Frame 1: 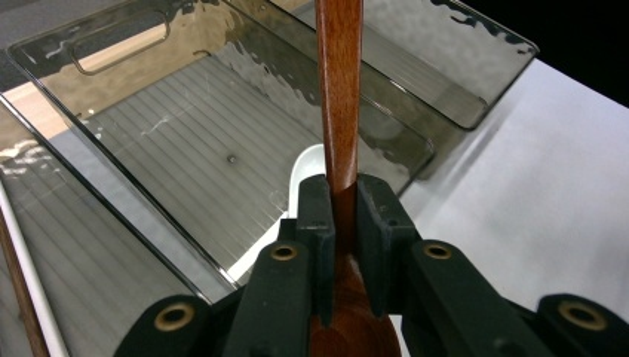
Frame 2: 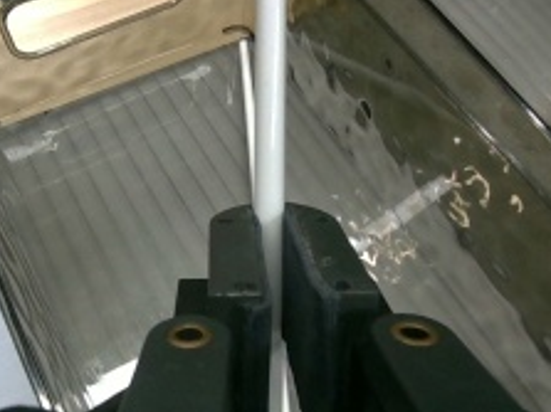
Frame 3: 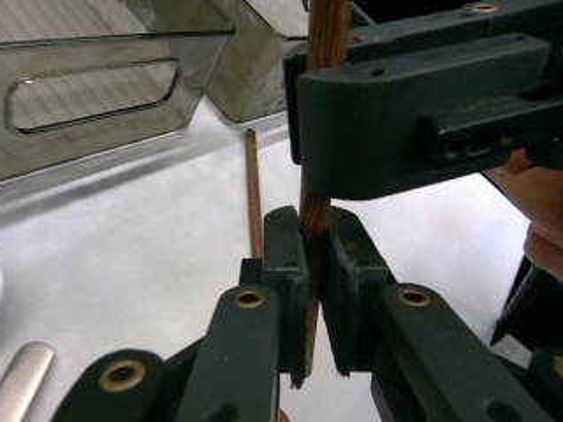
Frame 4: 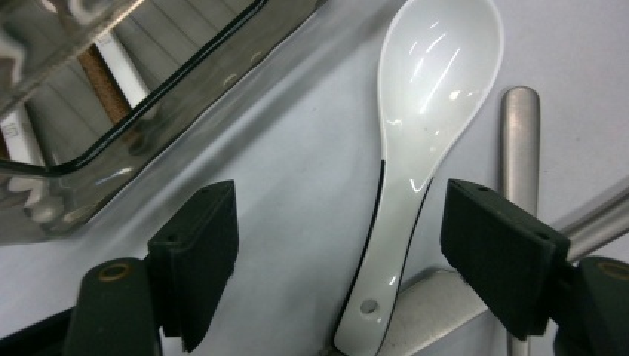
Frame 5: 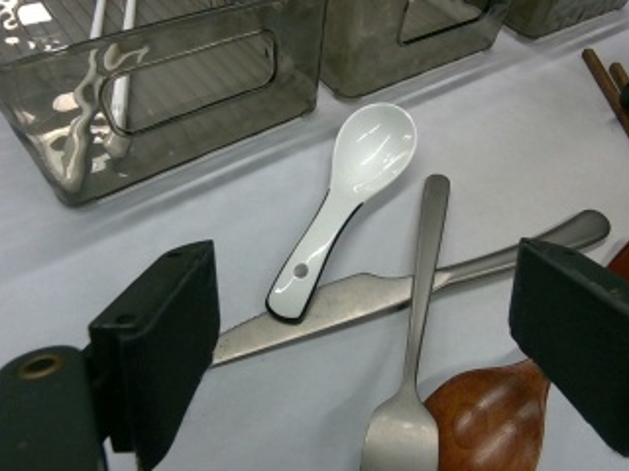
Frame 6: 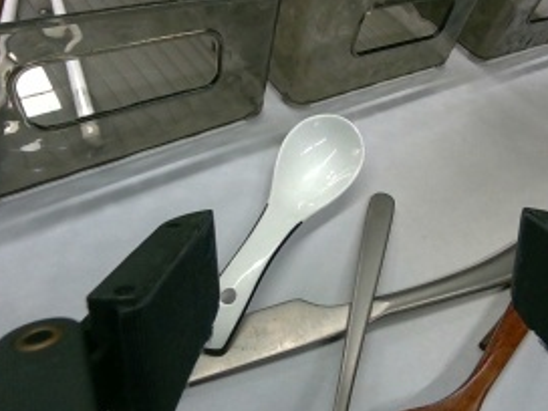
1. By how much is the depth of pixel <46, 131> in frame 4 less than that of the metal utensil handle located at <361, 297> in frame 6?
6.4 centimetres.
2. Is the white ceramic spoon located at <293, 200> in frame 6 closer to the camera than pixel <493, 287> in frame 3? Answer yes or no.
Yes.
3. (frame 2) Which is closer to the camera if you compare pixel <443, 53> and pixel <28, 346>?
Pixel <28, 346>.
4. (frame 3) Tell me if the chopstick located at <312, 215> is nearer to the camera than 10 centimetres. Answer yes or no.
Yes.
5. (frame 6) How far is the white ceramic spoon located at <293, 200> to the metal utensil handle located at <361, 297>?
About 5.6 centimetres.
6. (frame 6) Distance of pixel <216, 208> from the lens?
About 21.1 centimetres.
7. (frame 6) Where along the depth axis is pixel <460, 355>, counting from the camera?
About 18.0 centimetres.
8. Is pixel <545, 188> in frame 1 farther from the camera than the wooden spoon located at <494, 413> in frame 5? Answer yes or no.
Yes.
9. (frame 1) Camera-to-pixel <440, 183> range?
About 29.4 centimetres.
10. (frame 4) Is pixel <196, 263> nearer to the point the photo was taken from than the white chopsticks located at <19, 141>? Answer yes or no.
Yes.
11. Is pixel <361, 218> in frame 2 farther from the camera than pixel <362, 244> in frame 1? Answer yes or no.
Yes.
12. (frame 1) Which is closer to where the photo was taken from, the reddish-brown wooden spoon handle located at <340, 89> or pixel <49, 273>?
The reddish-brown wooden spoon handle located at <340, 89>.
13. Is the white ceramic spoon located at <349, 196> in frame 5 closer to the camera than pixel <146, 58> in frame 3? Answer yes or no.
No.
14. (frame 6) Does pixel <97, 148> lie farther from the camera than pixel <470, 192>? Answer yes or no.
No.
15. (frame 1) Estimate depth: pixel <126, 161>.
About 26.5 centimetres.
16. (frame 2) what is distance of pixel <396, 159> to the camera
About 22.8 centimetres.
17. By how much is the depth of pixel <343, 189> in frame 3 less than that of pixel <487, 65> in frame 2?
12.3 centimetres.
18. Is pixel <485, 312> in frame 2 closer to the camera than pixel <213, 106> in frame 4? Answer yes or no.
No.
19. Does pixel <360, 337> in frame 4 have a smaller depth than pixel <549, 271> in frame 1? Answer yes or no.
Yes.
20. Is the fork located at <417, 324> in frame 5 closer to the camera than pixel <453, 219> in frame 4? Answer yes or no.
No.
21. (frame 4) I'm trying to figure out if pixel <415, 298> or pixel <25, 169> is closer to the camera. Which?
Pixel <25, 169>.
